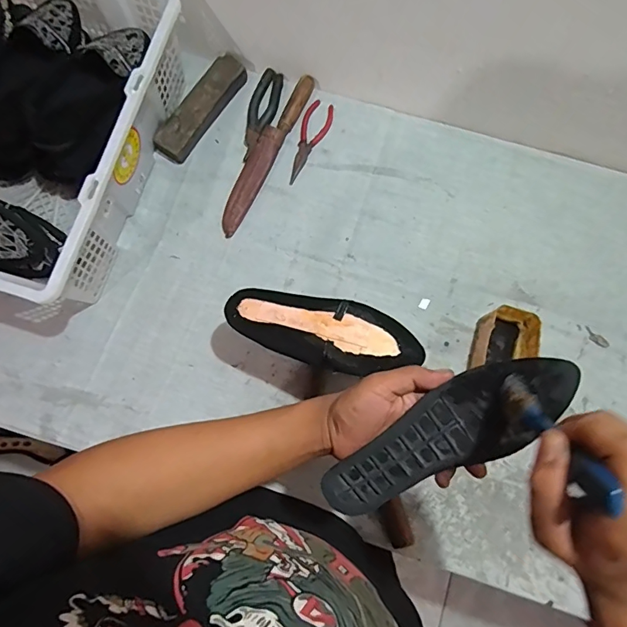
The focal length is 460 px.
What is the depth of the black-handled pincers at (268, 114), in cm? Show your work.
Edge pixels: (275, 71), (244, 161)
Actual size across the view ≈ 16.1 cm
Size in the image = √((275 - 244)² + (161 - 71)²) = 95 px
Distance from the camera = focal length · actual size / size in the image = 460 · 16.1 / 95 = 78.0 cm
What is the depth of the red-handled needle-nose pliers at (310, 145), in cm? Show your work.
Edge pixels: (330, 104), (290, 185)
Actual size across the view ≈ 15.1 cm
Size in the image = √((330 - 290)² + (185 - 104)²) = 90 px
Distance from the camera = focal length · actual size / size in the image = 460 · 15.1 / 90 = 77.2 cm
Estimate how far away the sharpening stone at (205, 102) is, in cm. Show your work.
Edge pixels: (237, 59), (162, 155)
Actual size across the view ≈ 20.2 cm
Size in the image = √((237 - 162)² + (155 - 59)²) = 122 px
Distance from the camera = focal length · actual size / size in the image = 460 · 20.2 / 122 = 76.2 cm
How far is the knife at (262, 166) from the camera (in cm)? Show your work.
Edge pixels: (306, 75), (222, 230)
Actual size across the view ≈ 29.3 cm
Size in the image = √((306 - 222)² + (230 - 75)²) = 176 px
Distance from the camera = focal length · actual size / size in the image = 460 · 29.3 / 176 = 76.6 cm
